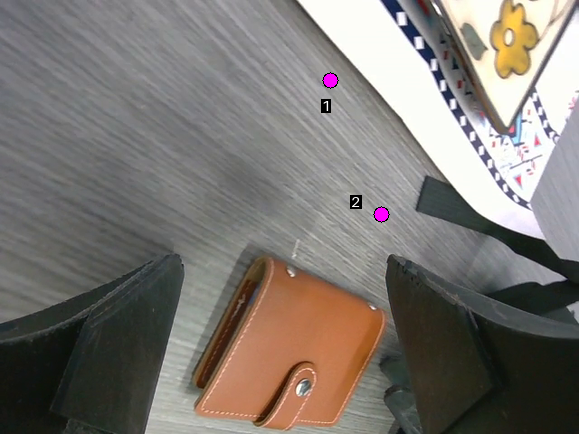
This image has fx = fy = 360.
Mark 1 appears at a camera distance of 0.178 m.
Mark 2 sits 0.221 m from the camera.
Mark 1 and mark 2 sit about 0.088 m from each other.
